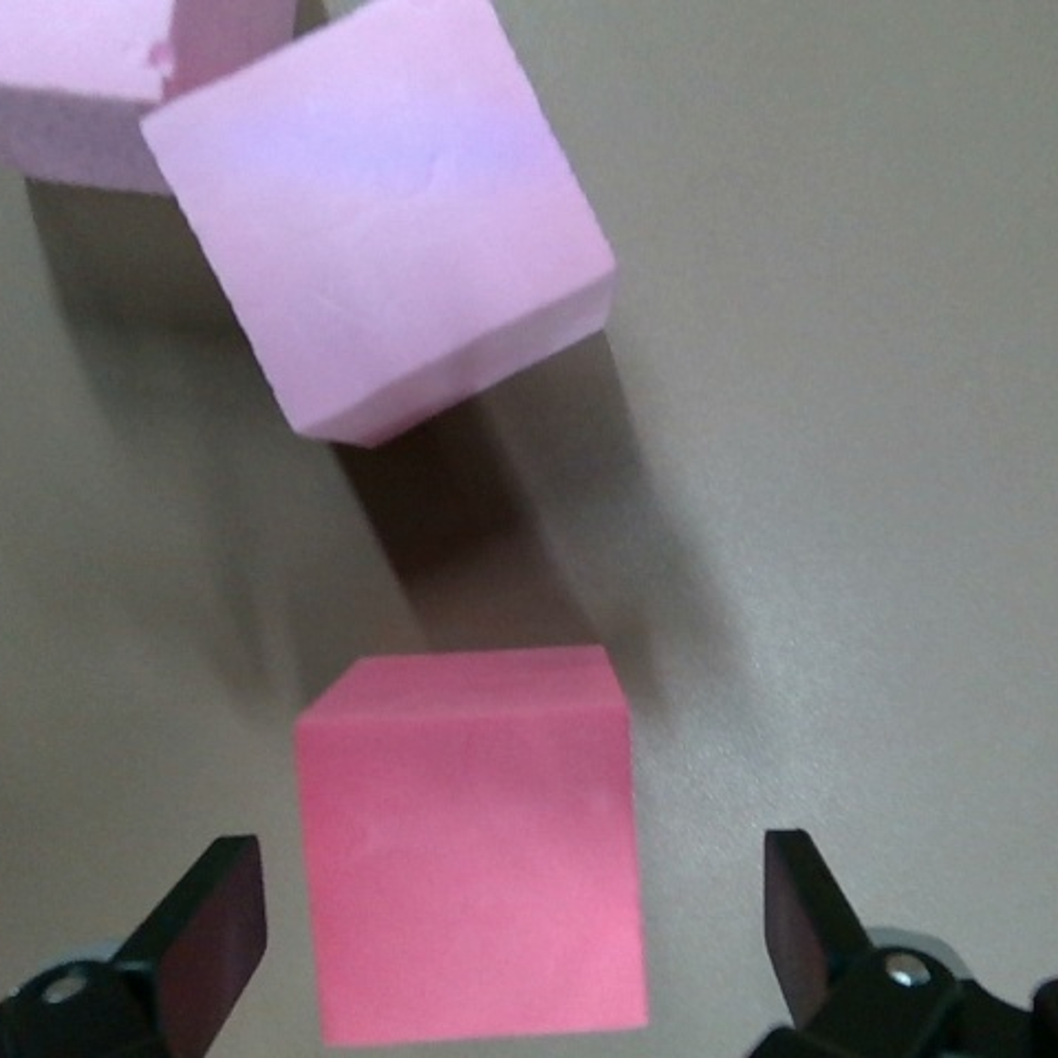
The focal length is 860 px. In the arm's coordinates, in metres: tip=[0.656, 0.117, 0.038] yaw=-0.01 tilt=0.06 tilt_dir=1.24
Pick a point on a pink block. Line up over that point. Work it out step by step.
Pink block: at (466, 776)
Where the gripper would land: (515, 843)
Gap right in the image ≈ -0.007 m
Gap up in the image ≈ 0.019 m
Image right, in the arm's axes = (cos(yaw), sin(yaw)) = (cos(-0.01), sin(-0.01)) = (1.000, -0.010)
Image up, in the arm's axes = (-sin(yaw), cos(yaw)) = (0.010, 1.000)
Move = gap right × image right + gap up × image up = -0.007 × (1.000, -0.010) + 0.019 × (0.010, 1.000) = (-0.007, 0.019) m
New position = tip + move = (0.656, 0.117) + (-0.007, 0.019) = (0.649, 0.136) m
Length of the move = √((-0.007)² + 0.019²) = 0.02025 m
Lined up before the move (within 0.02 m)? 0.02025 ≥ 0.02, so no
